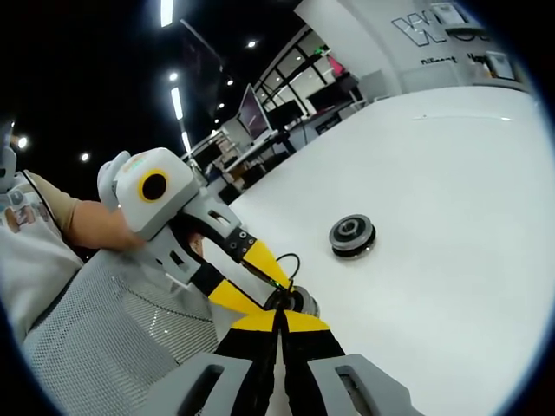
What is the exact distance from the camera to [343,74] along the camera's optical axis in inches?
63.66

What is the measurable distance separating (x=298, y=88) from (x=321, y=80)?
568 mm

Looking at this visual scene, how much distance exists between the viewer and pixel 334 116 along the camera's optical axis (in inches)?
65.68

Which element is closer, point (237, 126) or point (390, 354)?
point (390, 354)

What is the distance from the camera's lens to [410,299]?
0.099m

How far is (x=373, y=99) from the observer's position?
1.569m

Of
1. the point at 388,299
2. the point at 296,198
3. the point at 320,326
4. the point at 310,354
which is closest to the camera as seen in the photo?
the point at 310,354

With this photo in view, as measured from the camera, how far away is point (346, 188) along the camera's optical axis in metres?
0.266

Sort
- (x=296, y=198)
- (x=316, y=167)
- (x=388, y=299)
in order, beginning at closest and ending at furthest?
(x=388, y=299), (x=296, y=198), (x=316, y=167)

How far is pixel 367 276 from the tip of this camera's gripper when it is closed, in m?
0.074

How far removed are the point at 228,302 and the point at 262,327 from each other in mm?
51

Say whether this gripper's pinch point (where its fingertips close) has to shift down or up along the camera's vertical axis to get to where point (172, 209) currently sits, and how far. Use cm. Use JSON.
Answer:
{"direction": "up", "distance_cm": 7.1}

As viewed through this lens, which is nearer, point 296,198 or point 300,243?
point 300,243

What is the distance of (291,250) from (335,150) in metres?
0.328

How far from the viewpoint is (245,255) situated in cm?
13.9

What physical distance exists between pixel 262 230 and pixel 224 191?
2715mm

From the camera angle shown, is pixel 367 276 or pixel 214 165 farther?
pixel 214 165

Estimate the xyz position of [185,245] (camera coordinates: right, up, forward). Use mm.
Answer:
(-86, -23, 151)

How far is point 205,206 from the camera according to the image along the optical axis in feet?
0.519

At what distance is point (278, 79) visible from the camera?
2863mm

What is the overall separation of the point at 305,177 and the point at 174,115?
10.998ft

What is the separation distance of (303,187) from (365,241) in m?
0.234

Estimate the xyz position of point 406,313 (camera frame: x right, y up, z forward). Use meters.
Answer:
(0.088, -0.065, 0.094)

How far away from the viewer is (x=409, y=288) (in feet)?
0.347

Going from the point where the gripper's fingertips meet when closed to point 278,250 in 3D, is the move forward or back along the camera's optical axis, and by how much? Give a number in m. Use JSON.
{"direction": "forward", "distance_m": 0.118}

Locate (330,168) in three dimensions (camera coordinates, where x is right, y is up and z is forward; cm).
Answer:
(10.6, 10.7, 35.9)

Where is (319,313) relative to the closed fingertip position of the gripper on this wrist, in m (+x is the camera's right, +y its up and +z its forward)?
(0.029, -0.015, 0.010)
